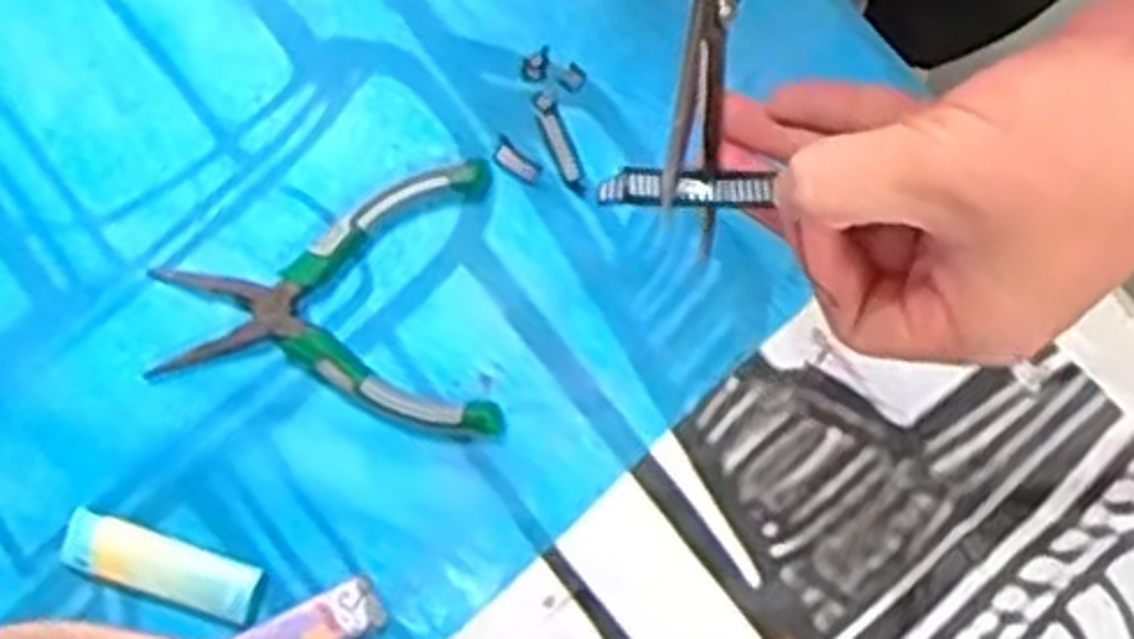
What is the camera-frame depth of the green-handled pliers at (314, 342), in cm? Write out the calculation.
Edges: (148, 375), (487, 164)
True size across the line of sight ≈ 16.6 cm
Size in the image = √((487 - 148)² + (375 - 164)²) = 399 px
Focal length ≈ 1350 px
Depth = focal length × true size / size in the image = 1350 × 16.6 / 399 = 56.2 cm
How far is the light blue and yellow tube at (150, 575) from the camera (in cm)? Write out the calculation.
Edges: (64, 534), (255, 600)
True size across the line of sight ≈ 8.2 cm
Size in the image = √((255 - 64)² + (600 - 534)²) = 202 px
Depth = focal length × true size / size in the image = 1350 × 8.2 / 202 = 54.8 cm
